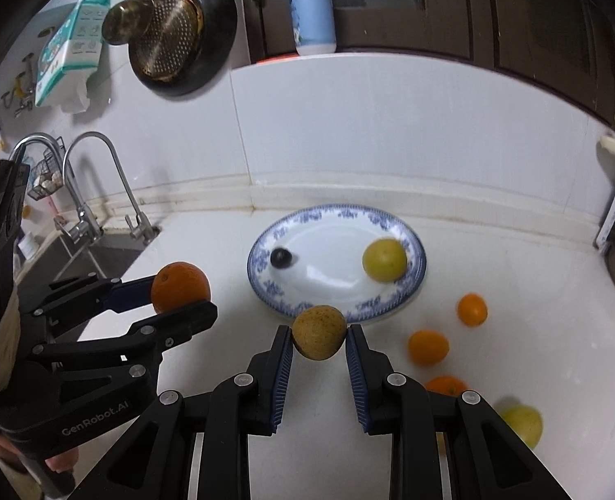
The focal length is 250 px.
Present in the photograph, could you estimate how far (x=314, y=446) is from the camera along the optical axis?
15.1cm

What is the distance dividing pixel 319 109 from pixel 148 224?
0.380m

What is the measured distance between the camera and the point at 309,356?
11.0 centimetres

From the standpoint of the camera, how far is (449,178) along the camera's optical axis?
13.03 inches

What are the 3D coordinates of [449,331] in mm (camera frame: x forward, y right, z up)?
(213, 142, -80)

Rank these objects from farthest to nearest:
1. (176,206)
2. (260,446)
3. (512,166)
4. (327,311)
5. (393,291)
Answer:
(176,206), (512,166), (393,291), (260,446), (327,311)

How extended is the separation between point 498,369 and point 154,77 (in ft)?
1.945

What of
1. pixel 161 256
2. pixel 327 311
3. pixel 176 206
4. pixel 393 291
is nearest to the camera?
pixel 327 311

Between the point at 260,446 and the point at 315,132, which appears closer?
the point at 260,446

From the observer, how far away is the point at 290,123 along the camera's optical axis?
34.4cm

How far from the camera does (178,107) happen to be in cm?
35.2

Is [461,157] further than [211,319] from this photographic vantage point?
Yes

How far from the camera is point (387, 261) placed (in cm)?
24.7

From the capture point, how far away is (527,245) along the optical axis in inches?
11.45

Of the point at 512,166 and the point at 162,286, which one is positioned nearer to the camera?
the point at 162,286

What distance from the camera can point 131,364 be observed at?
75mm

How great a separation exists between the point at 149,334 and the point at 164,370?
171 millimetres

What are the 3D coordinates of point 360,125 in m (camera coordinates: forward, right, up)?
(0.322, 0.074, 0.177)

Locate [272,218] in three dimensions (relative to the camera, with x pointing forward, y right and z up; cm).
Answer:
(41.1, -5.7, 5.3)

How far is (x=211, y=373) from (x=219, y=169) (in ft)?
1.135

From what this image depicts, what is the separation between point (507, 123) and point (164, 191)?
25.14 inches

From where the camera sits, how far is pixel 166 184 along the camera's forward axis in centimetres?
47.2

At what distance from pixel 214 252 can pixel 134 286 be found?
0.228 m
